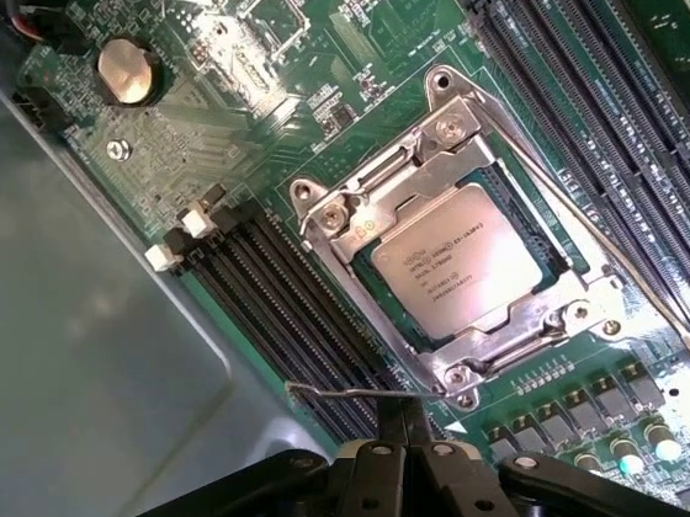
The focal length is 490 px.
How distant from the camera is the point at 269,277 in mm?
174

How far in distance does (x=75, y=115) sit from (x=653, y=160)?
19.0 centimetres

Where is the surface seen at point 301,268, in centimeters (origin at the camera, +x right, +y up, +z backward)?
(-1.5, -0.4, -17.0)

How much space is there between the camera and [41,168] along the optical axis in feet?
0.56

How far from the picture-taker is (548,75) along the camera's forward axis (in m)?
0.13

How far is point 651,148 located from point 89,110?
182 millimetres

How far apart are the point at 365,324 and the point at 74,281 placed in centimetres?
9.6

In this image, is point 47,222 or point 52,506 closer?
point 52,506

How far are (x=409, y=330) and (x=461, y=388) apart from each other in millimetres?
27

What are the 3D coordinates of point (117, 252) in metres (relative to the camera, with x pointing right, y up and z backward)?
(-0.081, 0.002, -0.176)

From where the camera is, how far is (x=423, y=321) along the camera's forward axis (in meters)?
0.16

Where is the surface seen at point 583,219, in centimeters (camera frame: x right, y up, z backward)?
(7.2, 1.2, -14.2)

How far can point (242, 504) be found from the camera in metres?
0.09

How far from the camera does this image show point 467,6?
0.12 m

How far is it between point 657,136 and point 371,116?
0.265 feet

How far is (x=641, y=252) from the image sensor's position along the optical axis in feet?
0.46

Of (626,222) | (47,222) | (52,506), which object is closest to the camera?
(52,506)

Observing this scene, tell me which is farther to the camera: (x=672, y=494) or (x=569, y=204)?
(x=672, y=494)

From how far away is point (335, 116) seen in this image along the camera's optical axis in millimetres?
153

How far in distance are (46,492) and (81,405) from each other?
0.079 feet

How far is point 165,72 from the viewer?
163 millimetres

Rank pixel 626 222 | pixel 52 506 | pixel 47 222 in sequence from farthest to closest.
pixel 47 222, pixel 626 222, pixel 52 506

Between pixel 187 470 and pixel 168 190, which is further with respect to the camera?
pixel 168 190
